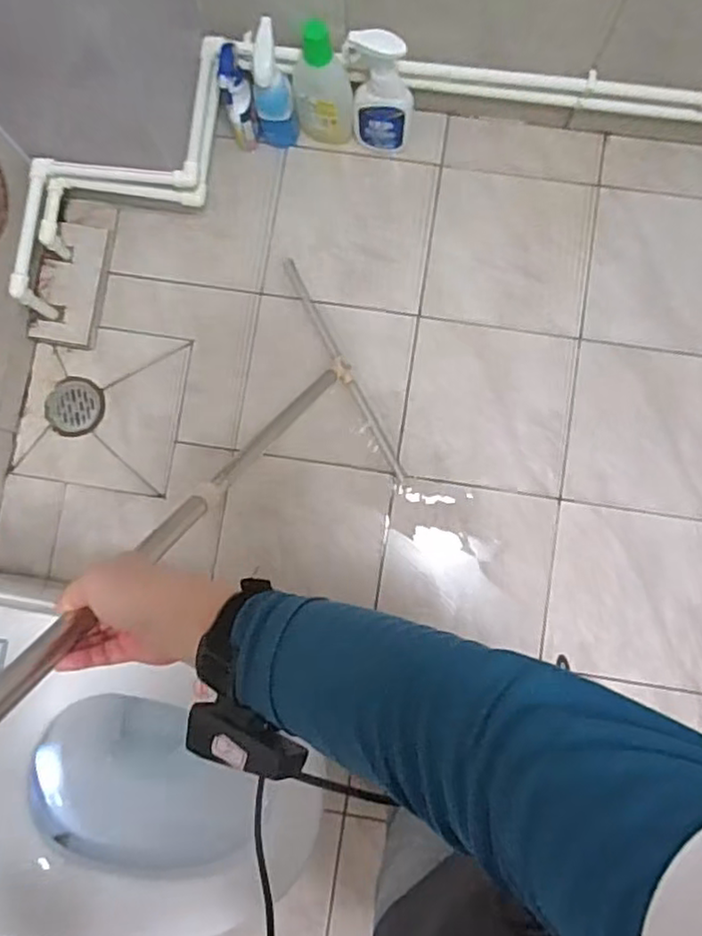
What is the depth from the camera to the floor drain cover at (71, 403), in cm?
123.4
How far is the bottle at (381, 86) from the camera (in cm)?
111.6
